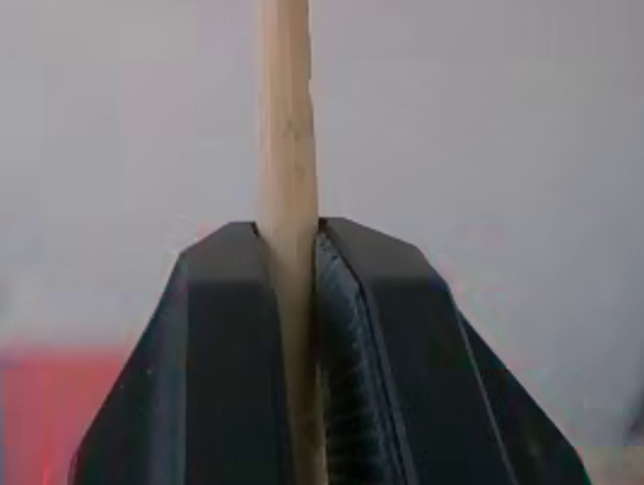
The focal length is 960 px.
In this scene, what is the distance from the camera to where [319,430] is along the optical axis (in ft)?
0.286

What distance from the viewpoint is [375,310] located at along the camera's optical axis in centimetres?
7.6

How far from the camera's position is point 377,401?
0.231ft

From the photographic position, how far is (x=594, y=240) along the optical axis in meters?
0.861

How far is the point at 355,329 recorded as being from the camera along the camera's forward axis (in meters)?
0.077

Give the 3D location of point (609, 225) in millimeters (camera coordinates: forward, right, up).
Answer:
(861, 244, 16)

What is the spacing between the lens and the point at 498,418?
70 mm

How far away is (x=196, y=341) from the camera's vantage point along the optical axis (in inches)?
2.78

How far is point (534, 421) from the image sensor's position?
7.1cm

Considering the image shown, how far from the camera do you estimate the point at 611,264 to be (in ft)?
2.880
